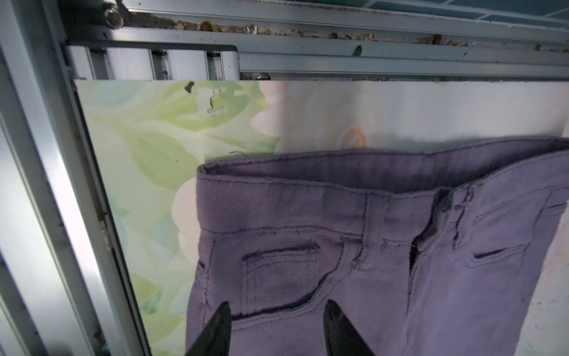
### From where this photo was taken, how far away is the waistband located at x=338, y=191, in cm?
In this image, the depth of the waistband located at x=338, y=191 is roughly 12.6cm.

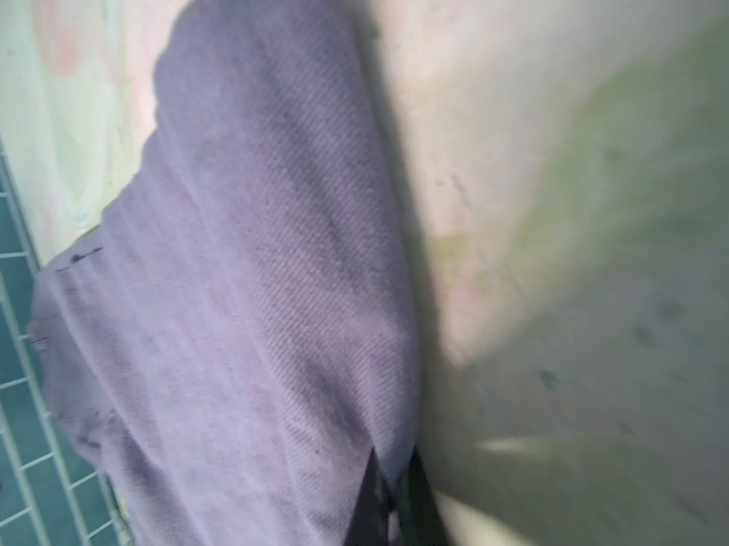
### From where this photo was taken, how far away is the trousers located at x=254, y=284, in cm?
In this image, the depth of the trousers located at x=254, y=284 is roughly 8.7cm.

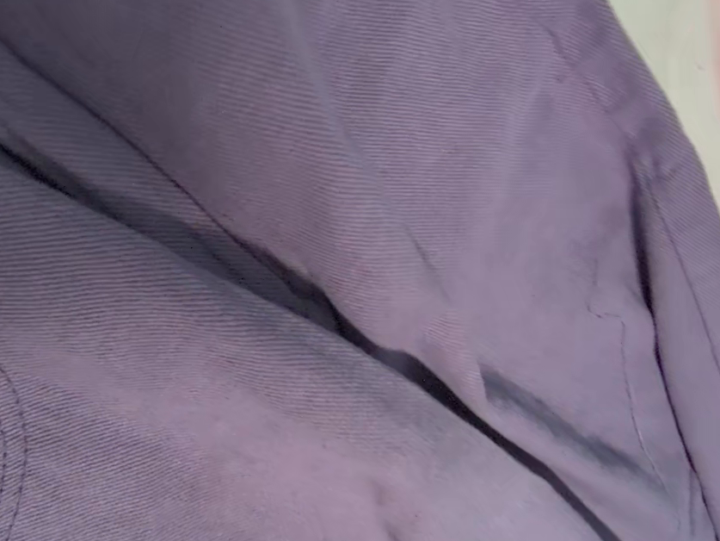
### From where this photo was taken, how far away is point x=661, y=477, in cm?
In this image, the depth of point x=661, y=477 is roughly 39.7cm.

